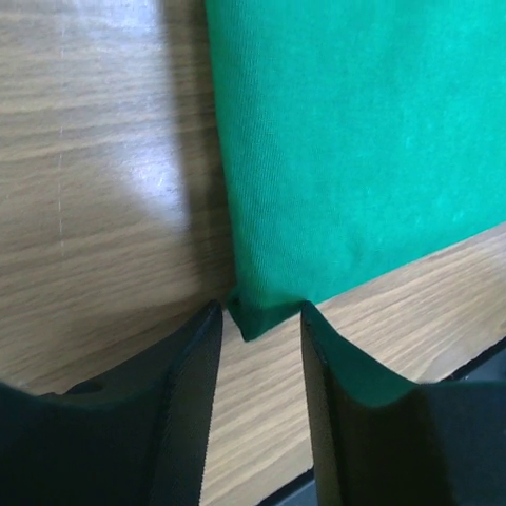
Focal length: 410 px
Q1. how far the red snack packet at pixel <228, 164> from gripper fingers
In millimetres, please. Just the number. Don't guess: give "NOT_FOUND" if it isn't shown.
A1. NOT_FOUND

Q2. if the hand moves 100 mm straight ahead, does it still fall short of the green cloth at pixel <389, 137>
Don't guess: give "NOT_FOUND" if it isn't shown.
A2. No

